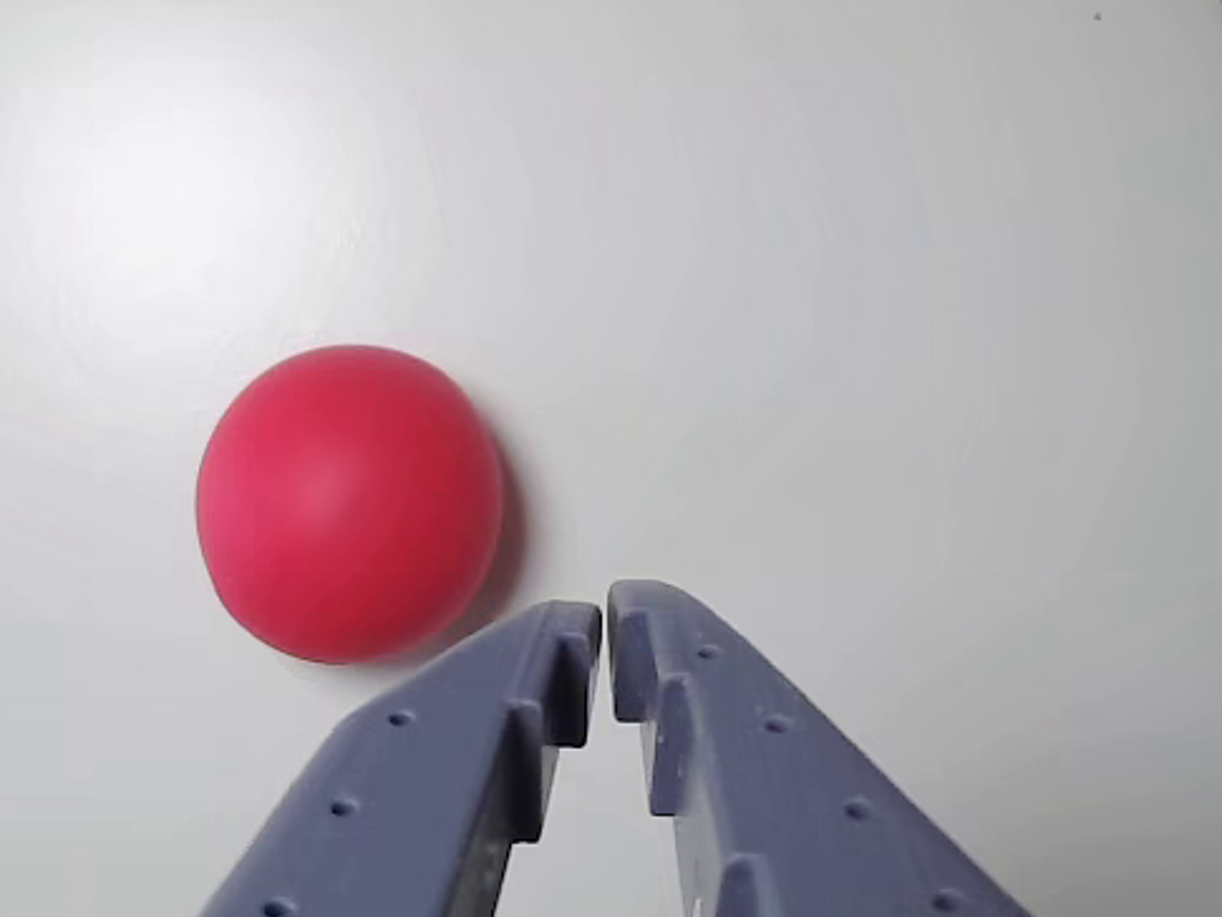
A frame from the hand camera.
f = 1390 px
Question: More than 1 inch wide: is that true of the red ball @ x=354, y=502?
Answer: yes

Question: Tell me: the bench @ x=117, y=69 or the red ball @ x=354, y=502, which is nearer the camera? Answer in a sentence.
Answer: Comparing how far the bench @ x=117, y=69 and the red ball @ x=354, y=502 are from the camera, the nearer is the red ball.

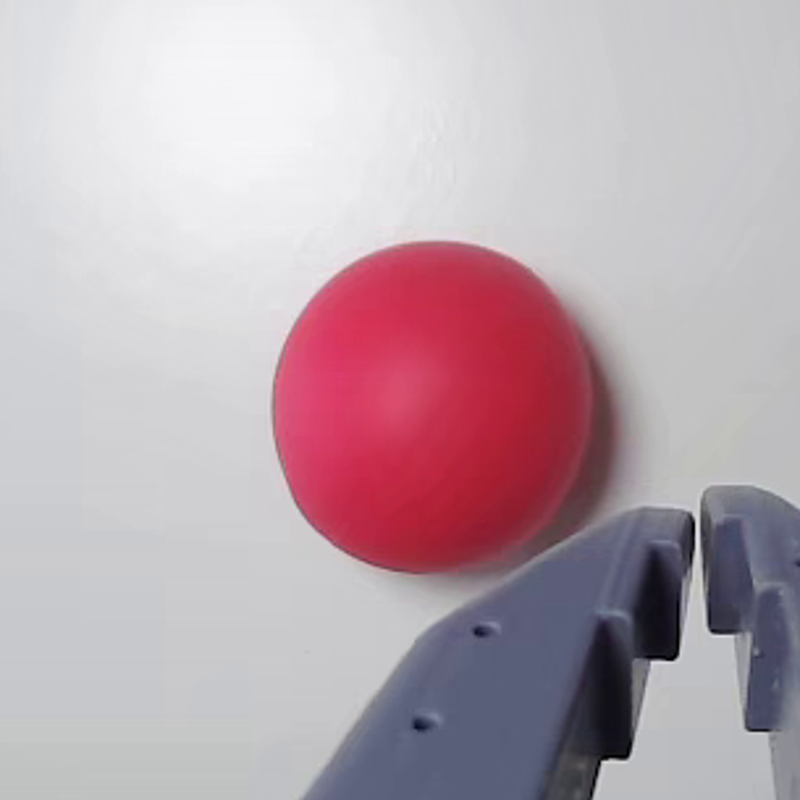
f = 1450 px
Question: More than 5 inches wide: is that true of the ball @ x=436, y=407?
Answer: no

